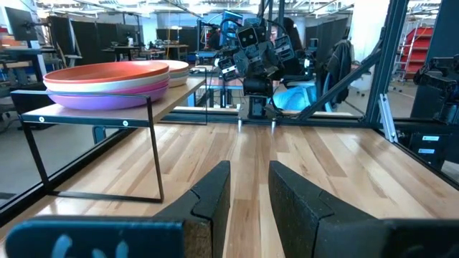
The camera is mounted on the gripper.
The purple plate at (72, 101) sideways from the fingers: how far?
(A) right 239 mm
(B) left 239 mm
Answer: (B)
if the hand moves 500 mm straight ahead, does it still fall short of the purple plate at (72, 101)
(A) Yes
(B) No
Answer: (B)
